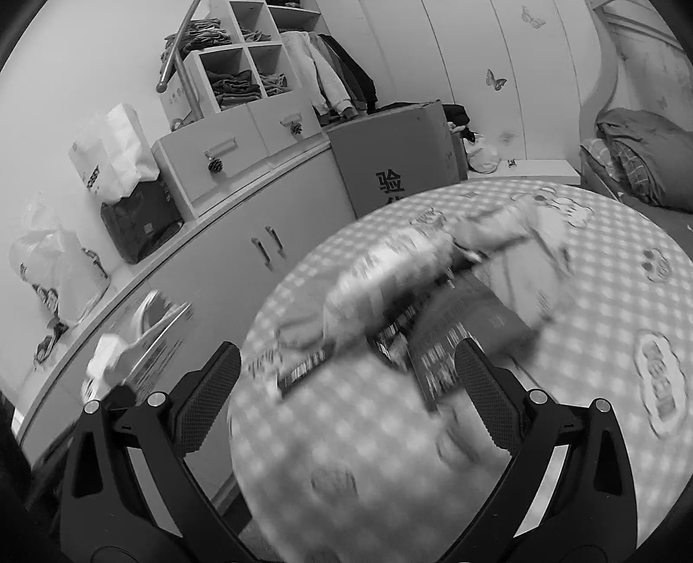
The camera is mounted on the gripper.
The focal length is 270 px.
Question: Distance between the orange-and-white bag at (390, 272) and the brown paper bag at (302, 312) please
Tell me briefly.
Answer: Just about 0.127m.

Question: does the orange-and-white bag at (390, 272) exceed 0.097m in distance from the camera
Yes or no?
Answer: Yes

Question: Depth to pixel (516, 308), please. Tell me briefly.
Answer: Close to 0.146m.

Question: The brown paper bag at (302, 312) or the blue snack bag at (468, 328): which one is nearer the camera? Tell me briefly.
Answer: The blue snack bag sits closer.

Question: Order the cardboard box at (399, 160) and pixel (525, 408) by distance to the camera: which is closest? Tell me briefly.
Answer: It's pixel (525, 408).

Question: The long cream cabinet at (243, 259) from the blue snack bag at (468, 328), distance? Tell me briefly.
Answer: Roughly 0.744m.

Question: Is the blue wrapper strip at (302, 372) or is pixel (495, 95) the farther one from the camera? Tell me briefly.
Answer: It would be pixel (495, 95).

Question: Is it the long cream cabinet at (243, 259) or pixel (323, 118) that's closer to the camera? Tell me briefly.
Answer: The long cream cabinet at (243, 259) is the nearer one.

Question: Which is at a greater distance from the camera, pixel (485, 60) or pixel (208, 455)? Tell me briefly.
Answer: Pixel (485, 60) is deeper.

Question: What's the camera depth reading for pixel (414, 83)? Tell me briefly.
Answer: Somewhere near 1.273m.

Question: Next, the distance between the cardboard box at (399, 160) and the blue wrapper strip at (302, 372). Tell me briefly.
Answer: 0.936m

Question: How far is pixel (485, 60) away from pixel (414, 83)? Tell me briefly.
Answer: Straight line: 0.464m.

